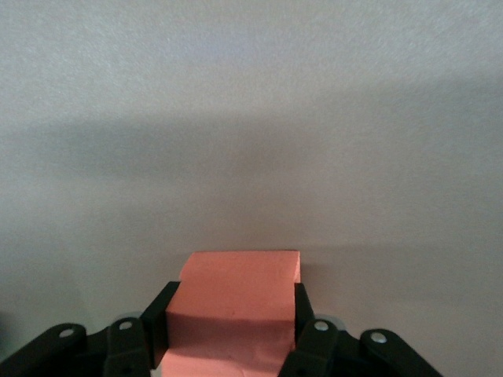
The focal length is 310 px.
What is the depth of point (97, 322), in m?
0.210
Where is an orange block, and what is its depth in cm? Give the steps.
Position in the image: (231, 309)
Edges: (167, 313), (294, 313)
Size in pixels = 294 - 167 = 127 px
Actual size: about 5.3 cm
Distance = focal length * actual size / size in pixels = 310 * 5.3 / 127 = 12.9 cm
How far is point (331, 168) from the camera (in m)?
0.151
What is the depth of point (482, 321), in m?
0.170
